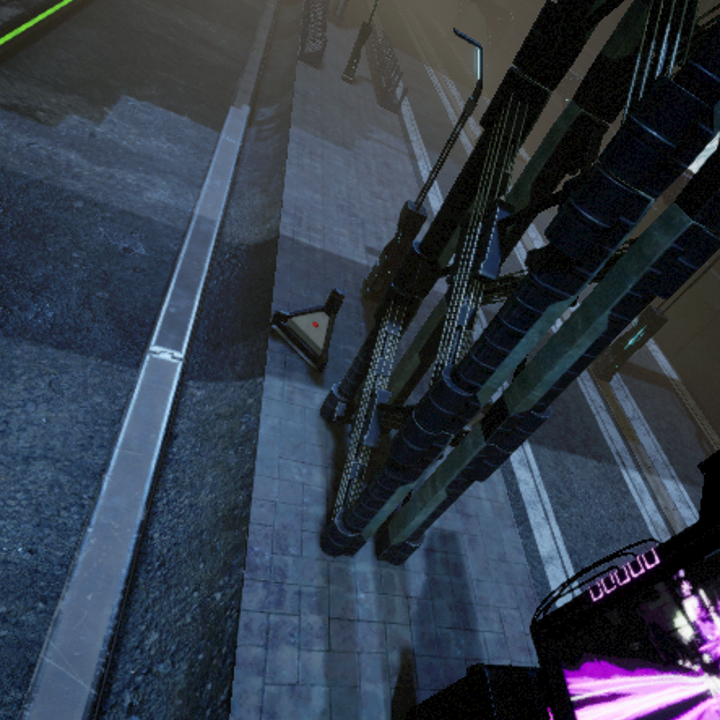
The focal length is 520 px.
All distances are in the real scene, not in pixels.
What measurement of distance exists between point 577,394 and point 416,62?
31735 millimetres

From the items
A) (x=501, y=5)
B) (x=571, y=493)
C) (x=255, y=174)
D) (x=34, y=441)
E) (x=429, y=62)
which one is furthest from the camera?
(x=501, y=5)

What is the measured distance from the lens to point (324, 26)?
27279 millimetres

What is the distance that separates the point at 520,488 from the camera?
33.7ft

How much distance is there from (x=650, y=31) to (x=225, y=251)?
11209 mm

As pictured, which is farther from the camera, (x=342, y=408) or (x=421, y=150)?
(x=421, y=150)

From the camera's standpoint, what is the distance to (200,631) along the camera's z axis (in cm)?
664

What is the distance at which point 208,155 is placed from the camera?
17.2 m

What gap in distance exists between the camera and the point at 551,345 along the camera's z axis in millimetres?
5251

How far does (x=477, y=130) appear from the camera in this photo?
31.1 meters

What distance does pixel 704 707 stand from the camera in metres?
3.06

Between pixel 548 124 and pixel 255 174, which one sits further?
pixel 548 124

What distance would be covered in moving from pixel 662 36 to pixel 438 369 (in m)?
3.36

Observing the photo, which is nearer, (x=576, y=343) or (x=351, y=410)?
(x=576, y=343)

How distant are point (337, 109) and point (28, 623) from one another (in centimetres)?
2113

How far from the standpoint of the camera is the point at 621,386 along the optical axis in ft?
51.0

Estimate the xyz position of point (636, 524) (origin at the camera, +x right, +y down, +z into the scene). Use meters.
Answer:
(6.18, 3.67, 10.99)

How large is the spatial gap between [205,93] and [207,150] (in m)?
4.63

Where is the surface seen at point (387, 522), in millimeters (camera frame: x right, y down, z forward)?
(473, 2688, 8345)

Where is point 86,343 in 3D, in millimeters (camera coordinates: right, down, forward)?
(-4985, -255, 9940)

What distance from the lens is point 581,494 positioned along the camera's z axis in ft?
35.9

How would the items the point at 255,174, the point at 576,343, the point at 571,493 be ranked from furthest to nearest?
the point at 255,174, the point at 571,493, the point at 576,343

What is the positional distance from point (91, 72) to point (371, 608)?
18.6m
